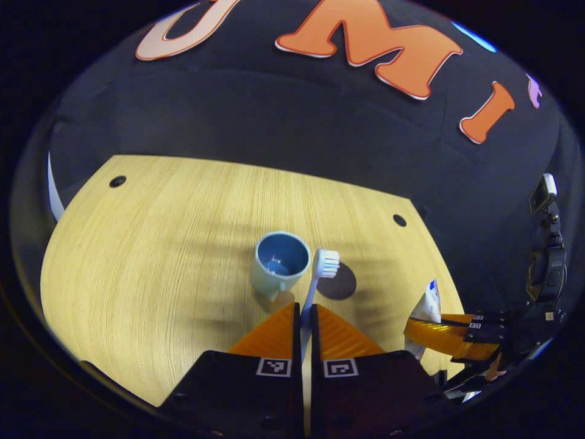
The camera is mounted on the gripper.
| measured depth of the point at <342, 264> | 42.1 centimeters |
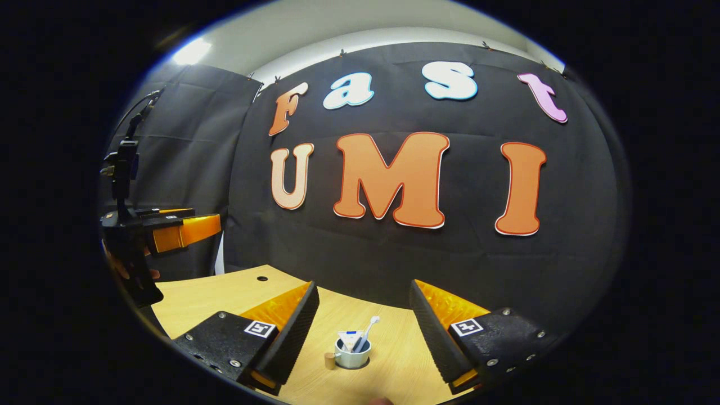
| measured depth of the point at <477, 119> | 39.3 centimeters |
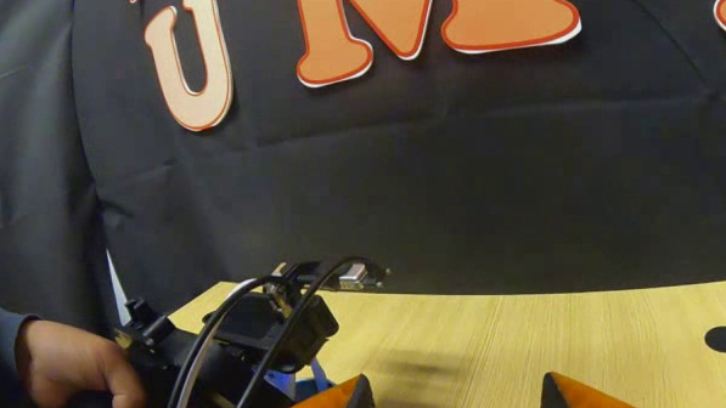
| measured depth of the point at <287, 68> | 50.3 centimeters |
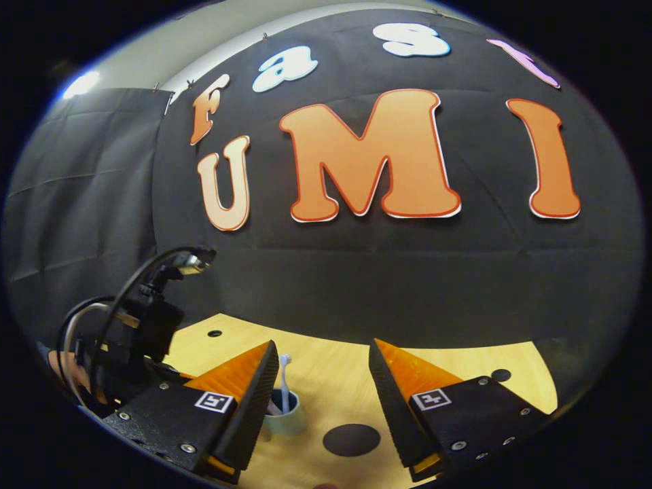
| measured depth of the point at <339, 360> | 45.9 centimeters |
